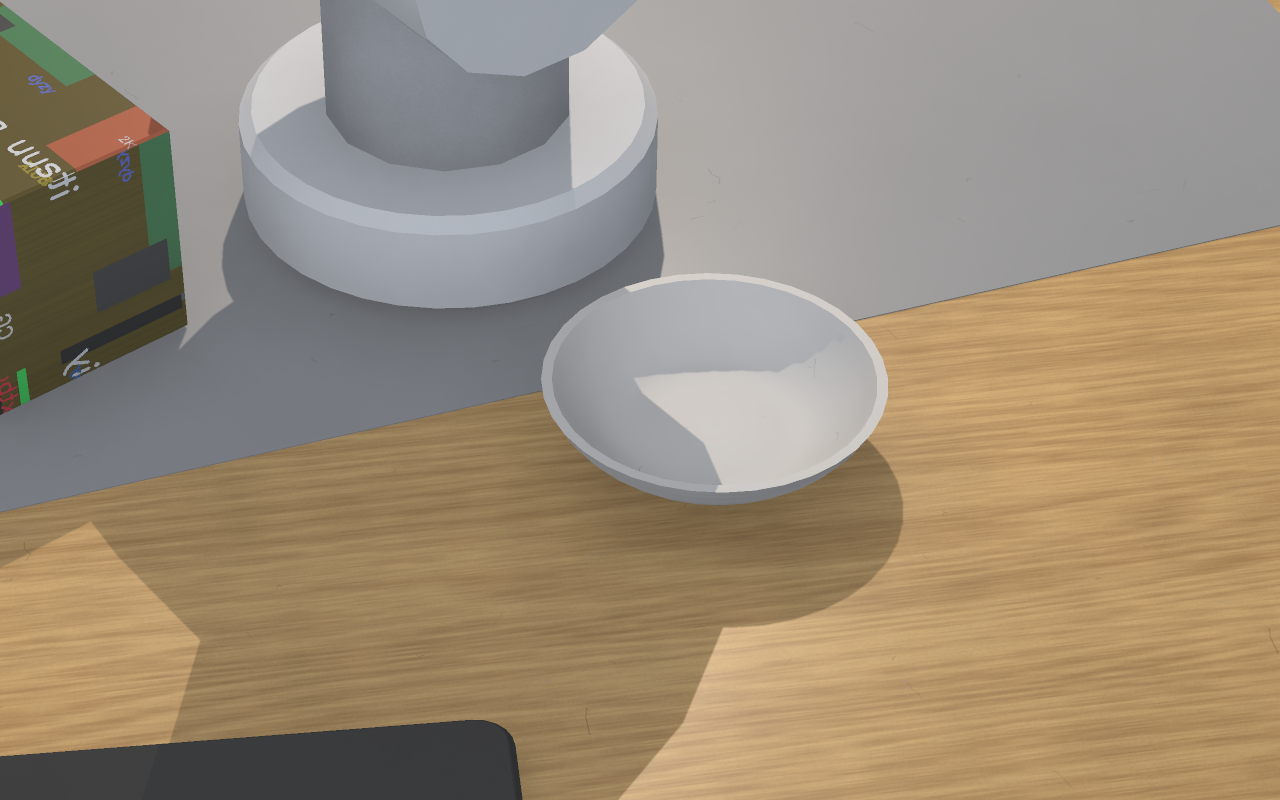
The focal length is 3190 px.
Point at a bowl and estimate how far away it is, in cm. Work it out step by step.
Position in the image: (714, 387)
Edges: (542, 389), (887, 389)
Apparent size = 887 - 542 = 345 px
Physical size ≈ 9.6 cm
Distance from the camera = focal length × physical size / apparent size = 3190 × 9.6 / 345 = 88.8 cm
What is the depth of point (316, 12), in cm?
107.7
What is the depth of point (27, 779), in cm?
79.1
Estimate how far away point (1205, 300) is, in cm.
96.3
